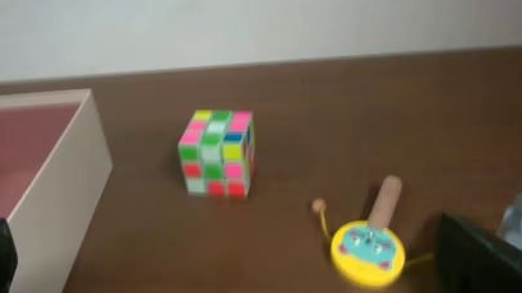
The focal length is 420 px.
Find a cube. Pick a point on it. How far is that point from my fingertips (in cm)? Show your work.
Where the fingertips would meet: pixel (212, 240), depth ~ 9.5 cm
Cube: pixel (218, 145), depth ~ 35.5 cm
Ahead = object depth - fingertip depth = 35.5 - 9.5 = 26.0 cm
Right of the fingertips ~ 0.5 cm
Down from the fingertips ~ 1.4 cm
Total distance = sqrt(ahead**2 + right**2 + down**2) = sqrt(26.0**2 + 0.5**2 + 1.4**2) = 26.0 cm
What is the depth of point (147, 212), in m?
0.37
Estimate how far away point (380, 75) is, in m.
0.56
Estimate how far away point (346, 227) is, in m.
0.31
